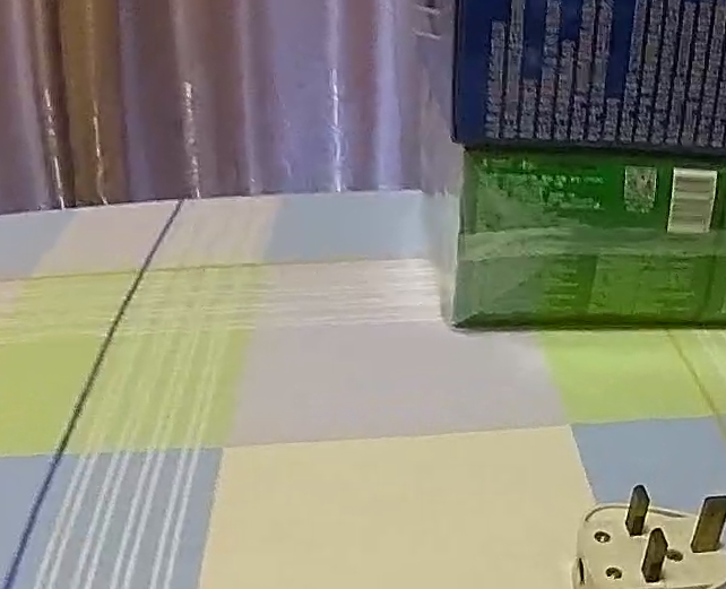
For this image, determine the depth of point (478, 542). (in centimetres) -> Roughly 28.8 centimetres from the viewpoint.
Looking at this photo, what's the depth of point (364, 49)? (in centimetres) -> Approximately 133.6 centimetres.
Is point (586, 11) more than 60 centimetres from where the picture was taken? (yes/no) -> No
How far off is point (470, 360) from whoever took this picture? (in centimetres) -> Close to 39.5 centimetres.
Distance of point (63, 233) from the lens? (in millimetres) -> About 544 millimetres.
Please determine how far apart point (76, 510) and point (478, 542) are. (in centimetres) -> It's about 15.5 centimetres.
